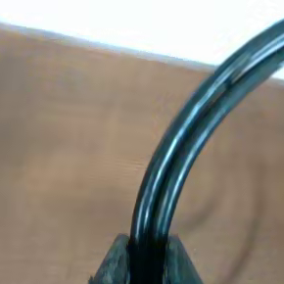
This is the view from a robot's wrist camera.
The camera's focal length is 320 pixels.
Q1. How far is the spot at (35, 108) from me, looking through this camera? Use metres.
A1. Approximately 0.252 m.

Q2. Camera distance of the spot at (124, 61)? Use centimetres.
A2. Somewhere near 28.8 cm.

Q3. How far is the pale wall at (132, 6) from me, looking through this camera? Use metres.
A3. I'd say 0.261 m.

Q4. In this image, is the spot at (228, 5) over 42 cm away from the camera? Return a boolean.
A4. false

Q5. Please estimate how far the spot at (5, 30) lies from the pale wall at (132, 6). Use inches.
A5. Best guess: 4.4 in.

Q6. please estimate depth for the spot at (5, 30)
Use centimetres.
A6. The depth is 27.4 cm.

